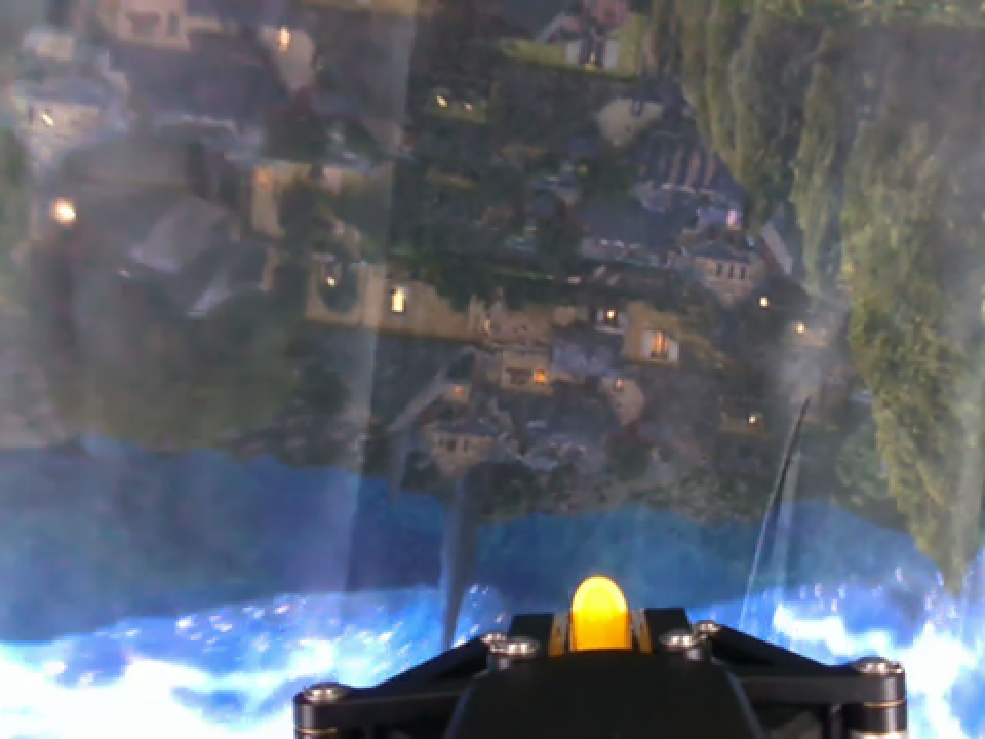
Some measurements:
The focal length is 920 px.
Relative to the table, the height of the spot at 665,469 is zero centimetres.
